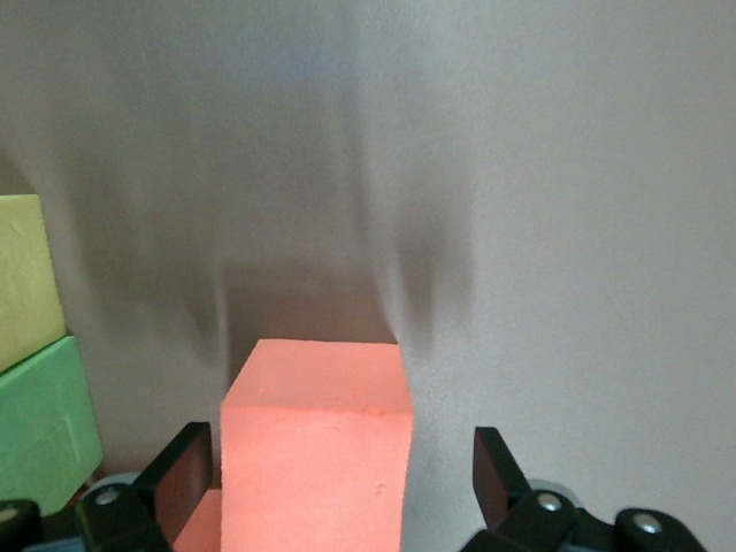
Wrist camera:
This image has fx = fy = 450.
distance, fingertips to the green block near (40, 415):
115 millimeters
